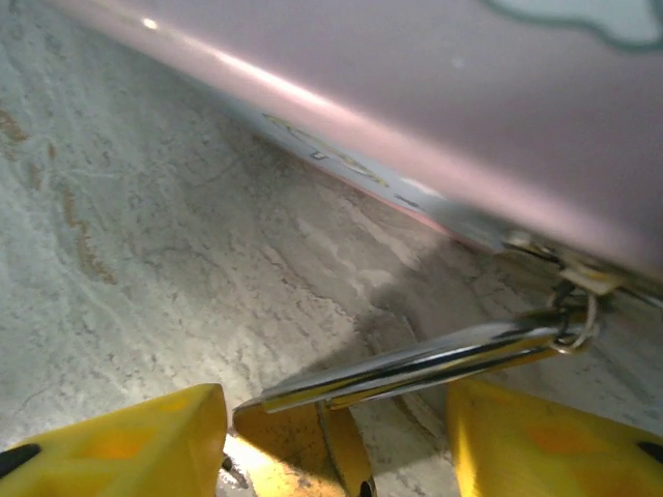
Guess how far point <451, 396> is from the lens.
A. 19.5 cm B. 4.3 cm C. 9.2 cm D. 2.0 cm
C
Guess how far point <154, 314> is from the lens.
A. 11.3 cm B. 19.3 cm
A
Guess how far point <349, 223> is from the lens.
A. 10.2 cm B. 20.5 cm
A
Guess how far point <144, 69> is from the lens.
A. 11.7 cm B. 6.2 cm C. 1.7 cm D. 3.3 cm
A
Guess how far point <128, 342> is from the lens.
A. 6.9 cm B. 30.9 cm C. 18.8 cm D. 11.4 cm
D
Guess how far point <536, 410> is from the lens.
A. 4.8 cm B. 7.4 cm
B
